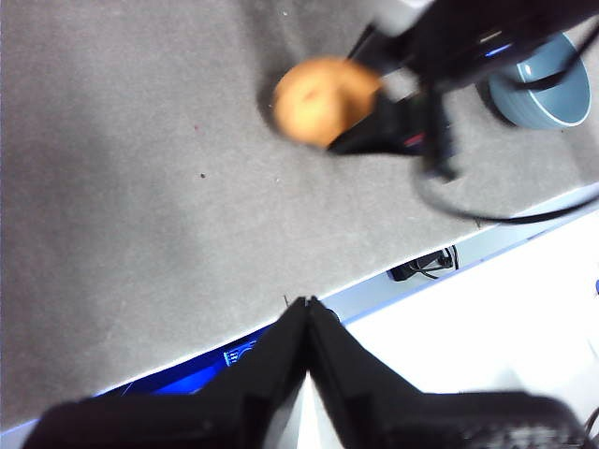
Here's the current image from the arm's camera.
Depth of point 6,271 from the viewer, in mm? Approx. 238 millimetres
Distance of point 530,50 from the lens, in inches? Approx. 9.2 inches
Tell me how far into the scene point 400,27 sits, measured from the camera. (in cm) Approx. 26.3 centimetres
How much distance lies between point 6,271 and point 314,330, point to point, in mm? Approx. 215 millimetres
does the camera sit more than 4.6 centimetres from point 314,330 Yes
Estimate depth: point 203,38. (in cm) Approx. 32.3 centimetres
